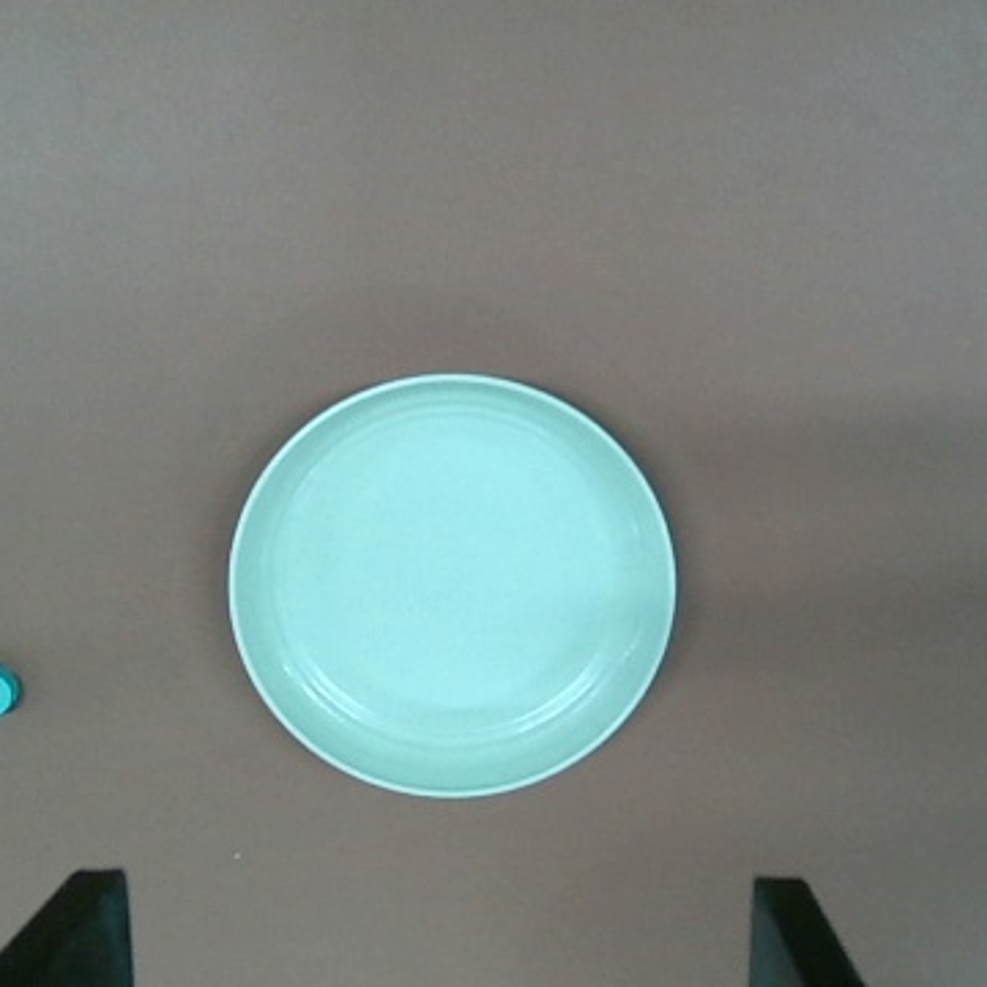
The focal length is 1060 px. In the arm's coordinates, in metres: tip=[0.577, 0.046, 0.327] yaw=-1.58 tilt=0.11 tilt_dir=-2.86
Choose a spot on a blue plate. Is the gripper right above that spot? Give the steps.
Blue plate: pixel (455, 578)
Going straight down, the gripper lands at: (466, 486)
Offset right in the image ≈ -0.007 m
Offset up in the image ≈ -0.043 m
Image right, in the arm's axes = (cos(yaw), sin(yaw)) = (cos(-1.58), sin(-1.58)) = (-0.009, -1.000)
Image up, in the arm's axes = (-sin(yaw), cos(yaw)) = (1.000, -0.009)
Move = offset right × image right + offset up × image up = -0.007 × (-0.009, -1.000) + (-0.043) × (1.000, -0.009) = (-0.043, 0.007) m
Target = tip + move = (0.577, 0.046) + (-0.043, 0.007) = (0.534, 0.053) m
Distance to move = √((-0.043)² + 0.007²) = 0.044 m
Lined up (within 0.02 m)? 0.044 ≥ 0.02, so no
